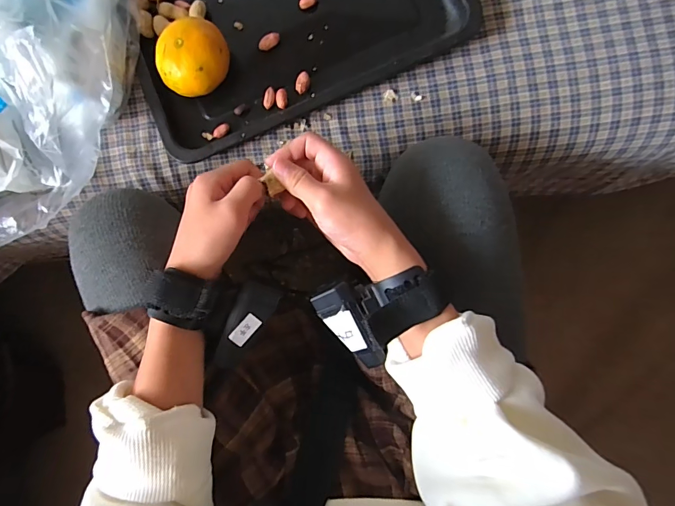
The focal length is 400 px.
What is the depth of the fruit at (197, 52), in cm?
36.4
